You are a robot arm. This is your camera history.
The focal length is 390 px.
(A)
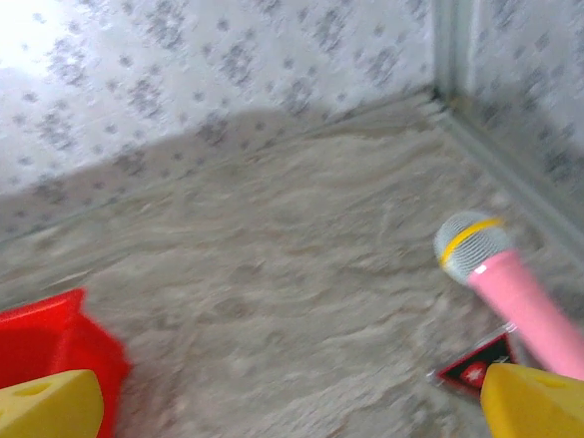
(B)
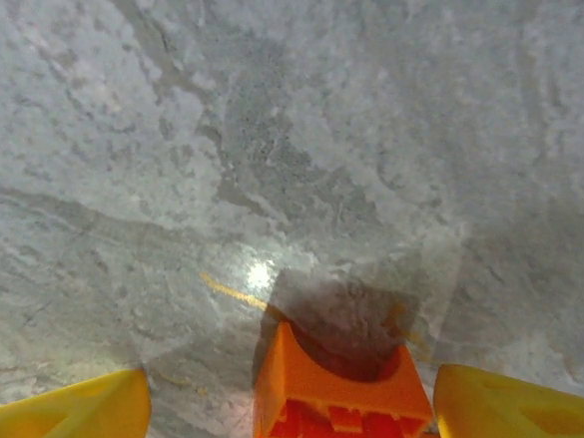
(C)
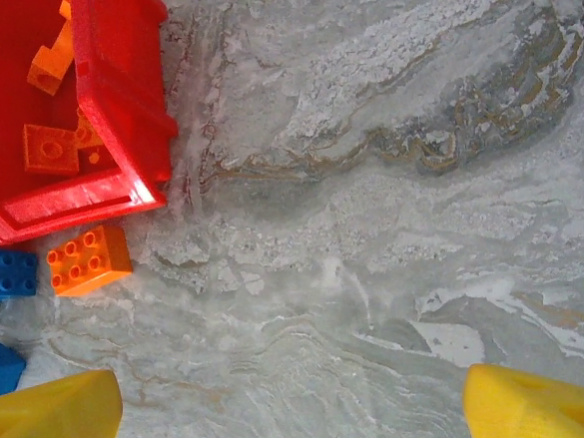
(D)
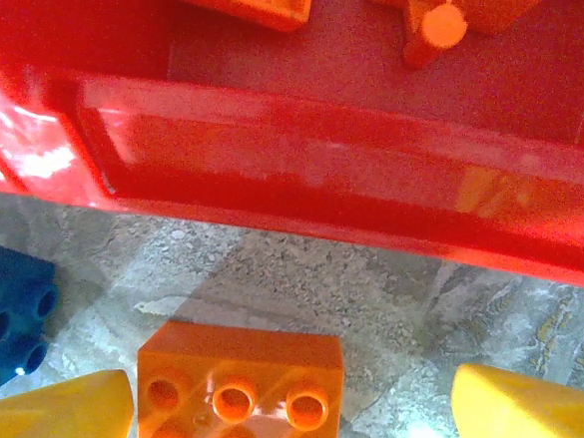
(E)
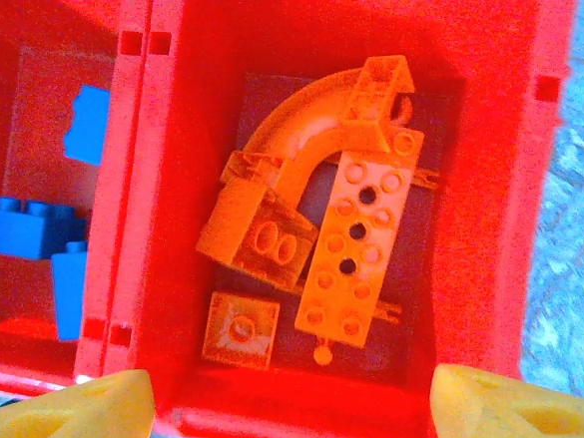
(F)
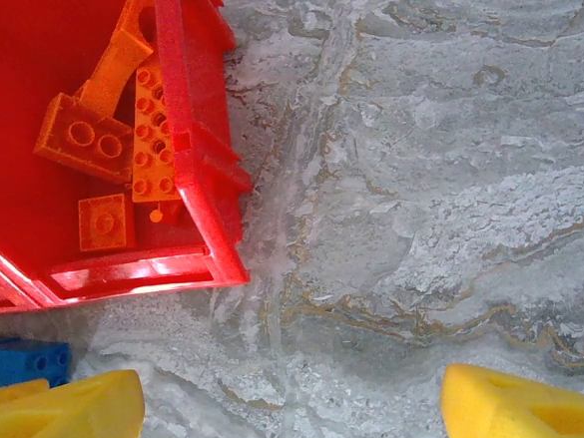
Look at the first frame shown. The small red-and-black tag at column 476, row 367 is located 0.20 m from the end effector's fingertips.
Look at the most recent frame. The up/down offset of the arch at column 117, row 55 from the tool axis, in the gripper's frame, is 0.07 m up.
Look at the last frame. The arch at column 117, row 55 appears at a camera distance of 0.22 m.
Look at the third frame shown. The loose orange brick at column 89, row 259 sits 0.19 m from the gripper's fingertips.
